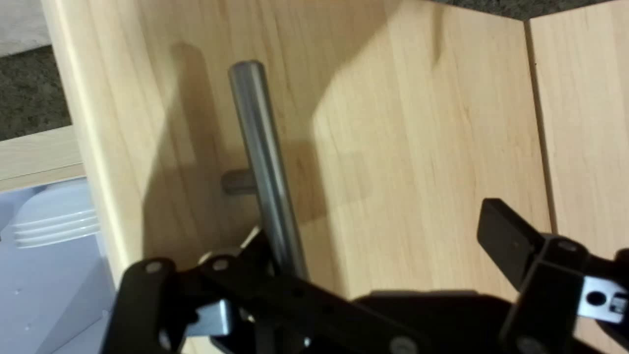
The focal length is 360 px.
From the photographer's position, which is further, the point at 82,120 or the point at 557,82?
the point at 557,82

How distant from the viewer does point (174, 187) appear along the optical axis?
0.14 metres

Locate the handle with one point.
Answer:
(262, 137)

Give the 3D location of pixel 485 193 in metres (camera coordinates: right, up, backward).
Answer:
(0.146, -0.014, -0.313)

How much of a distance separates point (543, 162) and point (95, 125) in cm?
40.3

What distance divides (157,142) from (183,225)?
3.3 cm

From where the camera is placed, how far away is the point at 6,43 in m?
0.67

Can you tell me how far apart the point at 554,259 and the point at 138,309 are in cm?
11.8

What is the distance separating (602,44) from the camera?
1.169 ft

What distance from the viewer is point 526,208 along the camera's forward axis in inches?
14.02

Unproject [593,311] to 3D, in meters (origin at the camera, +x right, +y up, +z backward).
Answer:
(0.088, -0.043, -0.115)

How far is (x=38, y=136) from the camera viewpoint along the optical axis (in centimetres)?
46.2

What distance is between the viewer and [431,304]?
0.09 metres

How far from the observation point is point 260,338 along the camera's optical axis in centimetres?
10.6

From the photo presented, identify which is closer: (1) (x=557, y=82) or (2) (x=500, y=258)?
(2) (x=500, y=258)

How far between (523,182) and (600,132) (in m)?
0.10

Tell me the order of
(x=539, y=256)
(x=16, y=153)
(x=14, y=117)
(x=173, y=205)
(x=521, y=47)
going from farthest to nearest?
1. (x=14, y=117)
2. (x=16, y=153)
3. (x=521, y=47)
4. (x=173, y=205)
5. (x=539, y=256)

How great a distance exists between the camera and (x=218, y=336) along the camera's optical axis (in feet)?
0.38
